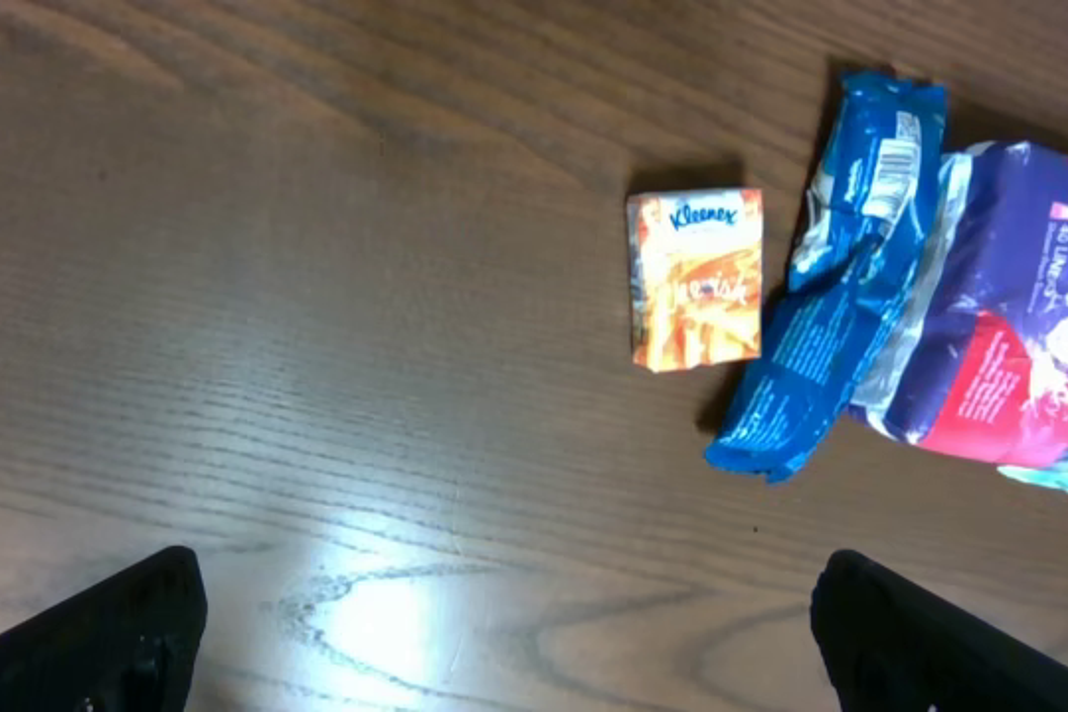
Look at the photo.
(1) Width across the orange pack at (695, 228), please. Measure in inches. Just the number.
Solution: 2.2
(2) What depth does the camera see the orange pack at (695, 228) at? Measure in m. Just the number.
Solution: 0.259
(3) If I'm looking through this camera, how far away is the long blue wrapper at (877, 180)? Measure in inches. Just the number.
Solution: 10.6
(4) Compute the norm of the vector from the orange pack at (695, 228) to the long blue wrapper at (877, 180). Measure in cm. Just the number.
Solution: 8.4
